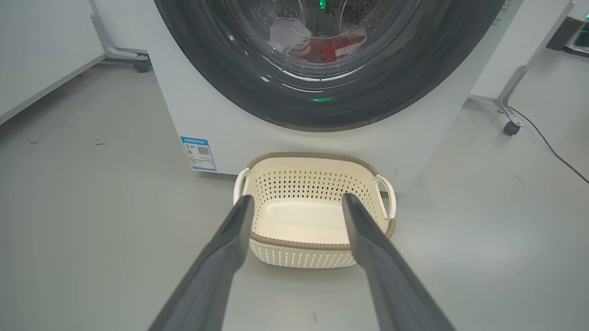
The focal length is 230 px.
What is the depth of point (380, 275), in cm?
6.5
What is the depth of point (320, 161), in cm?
48.0
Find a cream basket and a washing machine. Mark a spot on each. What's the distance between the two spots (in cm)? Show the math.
Cream basket: pixel (297, 182), depth ≈ 51.4 cm
Washing machine: pixel (324, 76), depth ≈ 38.1 cm
Gap across the image ≈ 19.6 cm
Depth gap = 51.4 - 38.1 = 13.3 cm
Straight-line distance = √(gap across the image² + depth gap²) = √(19.6² + 13.3²) = 23.7 cm
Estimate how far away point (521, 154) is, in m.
0.764
